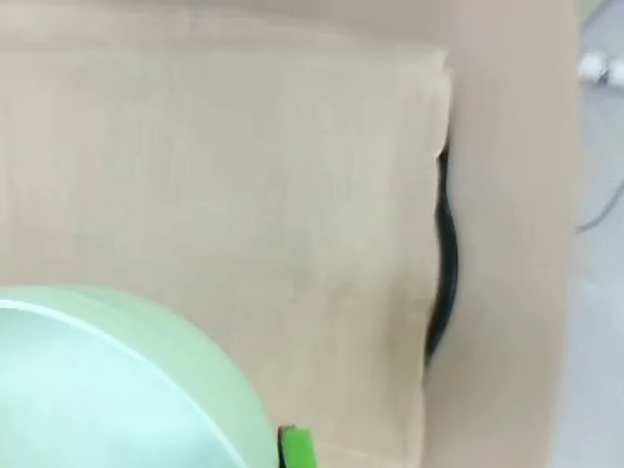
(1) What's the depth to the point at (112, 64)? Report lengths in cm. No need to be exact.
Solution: 43
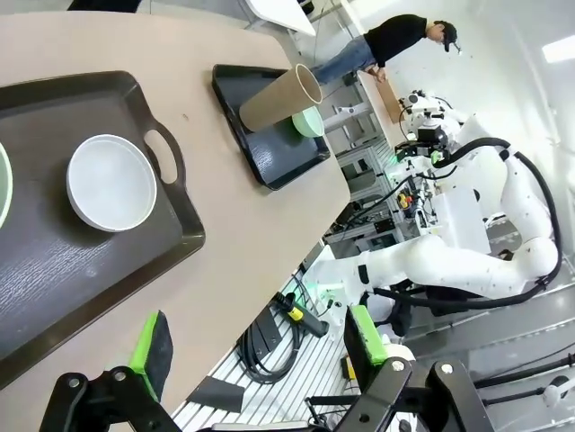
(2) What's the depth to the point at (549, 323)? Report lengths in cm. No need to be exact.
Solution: 264
